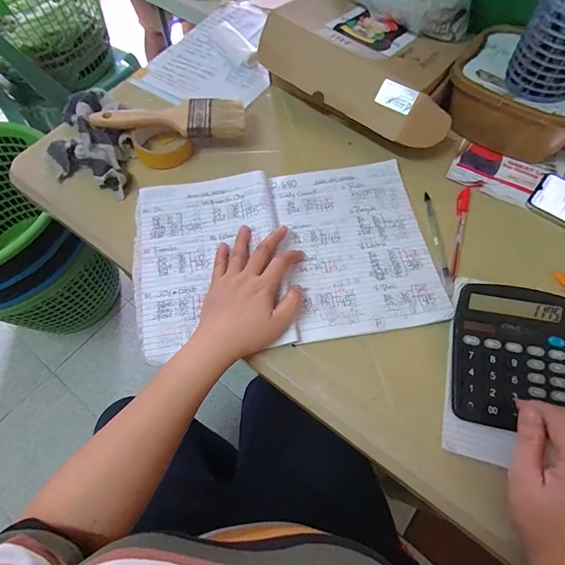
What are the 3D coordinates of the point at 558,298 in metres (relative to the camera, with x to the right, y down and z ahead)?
(0.296, 0.017, 0.383)

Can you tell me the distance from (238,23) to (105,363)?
0.983 meters

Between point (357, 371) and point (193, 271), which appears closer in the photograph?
point (357, 371)

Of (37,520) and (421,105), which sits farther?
(421,105)

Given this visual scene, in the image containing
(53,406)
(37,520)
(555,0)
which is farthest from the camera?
(53,406)

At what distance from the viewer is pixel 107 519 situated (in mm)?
312

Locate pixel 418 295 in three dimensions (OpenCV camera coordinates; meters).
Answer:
(0.165, 0.016, 0.432)

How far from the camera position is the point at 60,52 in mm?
949

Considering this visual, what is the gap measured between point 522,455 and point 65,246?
90.8 cm

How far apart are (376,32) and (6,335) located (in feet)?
4.091

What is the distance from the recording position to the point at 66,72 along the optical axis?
998 mm

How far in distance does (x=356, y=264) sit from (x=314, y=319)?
0.094 m

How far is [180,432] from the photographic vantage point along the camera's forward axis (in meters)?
0.365

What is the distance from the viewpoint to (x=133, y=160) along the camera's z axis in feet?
1.763

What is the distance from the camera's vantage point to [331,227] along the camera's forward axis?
0.479 m

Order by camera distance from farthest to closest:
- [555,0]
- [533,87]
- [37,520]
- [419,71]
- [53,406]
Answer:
[53,406] → [419,71] → [533,87] → [555,0] → [37,520]

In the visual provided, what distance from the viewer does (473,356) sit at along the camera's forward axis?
0.377 metres

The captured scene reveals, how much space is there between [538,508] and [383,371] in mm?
167

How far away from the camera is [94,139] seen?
1.668 feet

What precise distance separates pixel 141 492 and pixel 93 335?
36.88 inches

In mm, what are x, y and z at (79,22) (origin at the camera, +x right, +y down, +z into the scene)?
(-530, -678, 932)

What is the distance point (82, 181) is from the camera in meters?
0.547

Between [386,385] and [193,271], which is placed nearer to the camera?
[386,385]
